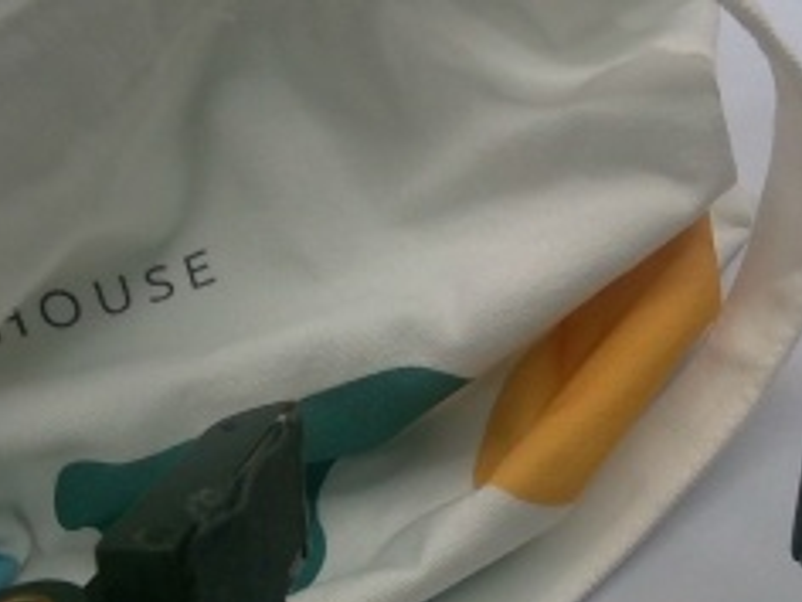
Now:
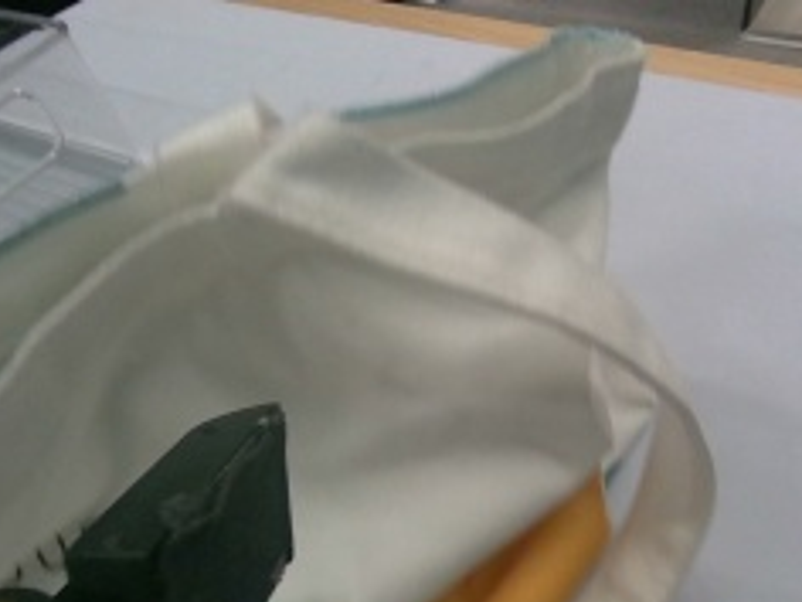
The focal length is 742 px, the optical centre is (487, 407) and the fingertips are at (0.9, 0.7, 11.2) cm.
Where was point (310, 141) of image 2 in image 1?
out of view
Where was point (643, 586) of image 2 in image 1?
[756, 347]
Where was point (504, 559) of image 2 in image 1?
[617, 300]
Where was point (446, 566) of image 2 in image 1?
[557, 290]
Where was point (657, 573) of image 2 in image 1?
[771, 331]
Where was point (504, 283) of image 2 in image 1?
out of view
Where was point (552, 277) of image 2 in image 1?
out of view
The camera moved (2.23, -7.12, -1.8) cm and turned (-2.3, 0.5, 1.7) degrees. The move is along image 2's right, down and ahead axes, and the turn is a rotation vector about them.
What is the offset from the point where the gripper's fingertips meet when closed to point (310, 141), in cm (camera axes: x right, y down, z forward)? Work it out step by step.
Same point in image 1: out of view, so can't triangulate
Depth ≈ 14.4 cm
Right of the camera = (x - centre x) * depth / focal length = (310 - 487) * 14.4 / 742 = -3.4 cm
Down from the camera = (y - centre y) * depth / focal length = (141 - 407) * 14.4 / 742 = -5.2 cm
Offset = (right, down, depth) - fingertips = (-3.4, -5.2, 14.4) - (0.9, 0.7, 11.2) = (-4.3, -5.9, 3.2) cm
Would closing now pinch that exact spot? no
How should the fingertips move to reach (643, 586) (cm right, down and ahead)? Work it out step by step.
Same point in image 1: (756, 347)
Lens distortion: small
Without the rotation = (756, 347) rotated by (2.3, -0.5, -1.7) degrees = (747, 309)
Shift in y = 309 - 586 = -277 px
Pixels from centre = 309 - 407 = -98 px
Depth = (focal length * move down - pixels from centre * move ahead) / shift = (742 * (-7.12) - (-98) * (-1.8)) / (-277) = (-5283.04 - 176.4) / (-277) = -5459.44 / (-277) = 19.7 cm
Right of the camera = (x - centre x) * depth / focal length = (643 - 487) * 19.7 / 742 = 4.1 cm
Down from the camera = (y - centre y) * depth / focal length = (586 - 407) * 19.7 / 742 = 4.8 cm
Offset = (right, down, depth) - fingertips = (4.1, 4.8, 19.7) - (0.9, 0.7, 11.2) = (3.2, 4.1, 8.5) cm
Would closing now pinch that exact spot? no
